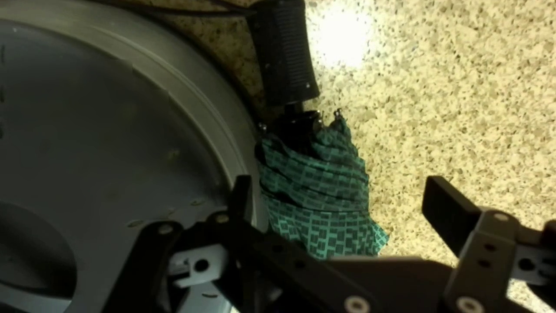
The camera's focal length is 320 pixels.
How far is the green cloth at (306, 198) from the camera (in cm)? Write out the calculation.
Real size ≈ 6.4 cm
Edges: (268, 209), (368, 182)
Size in pixels = √((368 - 268)² + (209 - 182)²) = 104 px
Depth = focal length · real size / size in pixels = 320 · 6.4 / 104 = 19.7 cm
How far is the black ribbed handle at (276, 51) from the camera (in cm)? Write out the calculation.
Real size ≈ 2.8 cm
Edges: (257, 55), (308, 47)
Size in pixels = √((308 - 257)² + (55 - 47)²) = 52 px
Depth = focal length · real size / size in pixels = 320 · 2.8 / 52 = 17.2 cm
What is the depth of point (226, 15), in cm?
20.2
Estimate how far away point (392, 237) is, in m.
0.25
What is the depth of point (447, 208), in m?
0.14
